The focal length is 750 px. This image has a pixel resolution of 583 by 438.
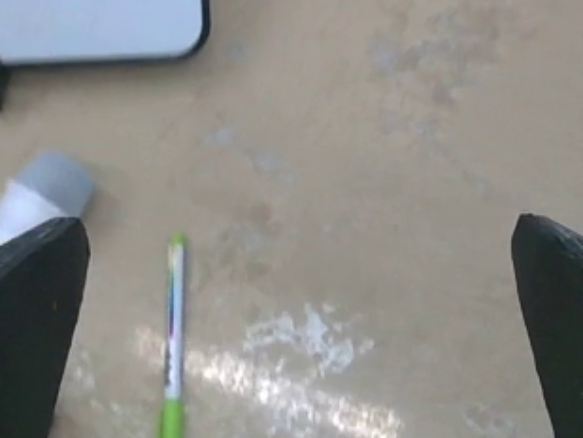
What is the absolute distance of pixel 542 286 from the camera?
0.137 m

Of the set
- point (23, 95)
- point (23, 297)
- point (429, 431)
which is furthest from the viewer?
point (23, 95)

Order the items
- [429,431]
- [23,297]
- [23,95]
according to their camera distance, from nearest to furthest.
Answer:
[23,297] → [429,431] → [23,95]

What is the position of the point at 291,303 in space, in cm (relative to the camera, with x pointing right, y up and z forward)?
(0.0, -5.2, 47.5)

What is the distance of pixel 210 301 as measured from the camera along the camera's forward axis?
0.471 m

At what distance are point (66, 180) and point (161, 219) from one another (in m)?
0.068

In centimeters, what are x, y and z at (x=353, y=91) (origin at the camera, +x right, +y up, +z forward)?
(4.4, 9.1, 52.4)

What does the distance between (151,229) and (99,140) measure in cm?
7.2

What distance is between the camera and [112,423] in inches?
17.55

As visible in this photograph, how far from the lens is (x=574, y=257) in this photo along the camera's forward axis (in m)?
0.123

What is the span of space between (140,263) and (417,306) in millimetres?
178

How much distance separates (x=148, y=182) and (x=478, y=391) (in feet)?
0.814

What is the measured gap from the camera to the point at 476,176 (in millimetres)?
512

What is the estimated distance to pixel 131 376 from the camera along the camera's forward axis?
454 mm

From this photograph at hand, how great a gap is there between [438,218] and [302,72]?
14.0 cm

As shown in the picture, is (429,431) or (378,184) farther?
(378,184)

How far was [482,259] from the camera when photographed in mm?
494

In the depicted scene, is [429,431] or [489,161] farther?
[489,161]

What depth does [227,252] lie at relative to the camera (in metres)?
0.482

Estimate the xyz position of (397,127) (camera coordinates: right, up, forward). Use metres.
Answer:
(0.074, 0.065, 0.518)

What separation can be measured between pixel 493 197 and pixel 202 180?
0.198 m

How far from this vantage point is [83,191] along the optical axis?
0.453 meters

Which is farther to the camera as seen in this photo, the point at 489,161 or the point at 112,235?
the point at 489,161
